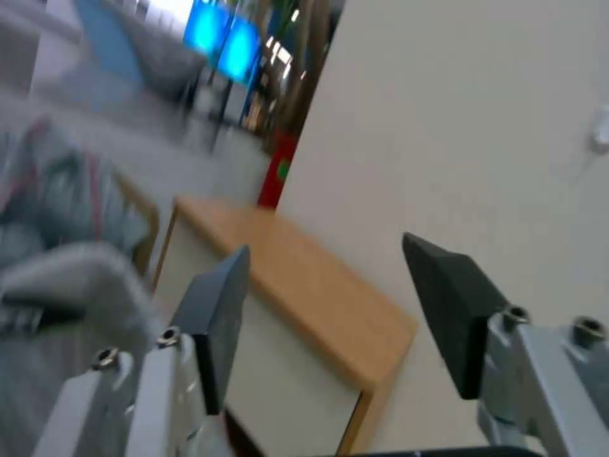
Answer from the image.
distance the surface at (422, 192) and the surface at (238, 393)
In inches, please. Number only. 19.0
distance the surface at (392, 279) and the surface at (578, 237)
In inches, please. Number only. 13.4
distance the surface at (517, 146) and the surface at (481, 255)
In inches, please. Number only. 6.7
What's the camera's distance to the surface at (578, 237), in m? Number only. 0.550
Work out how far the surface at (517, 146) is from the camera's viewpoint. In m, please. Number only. 0.592
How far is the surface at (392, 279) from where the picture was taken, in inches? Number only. 27.9
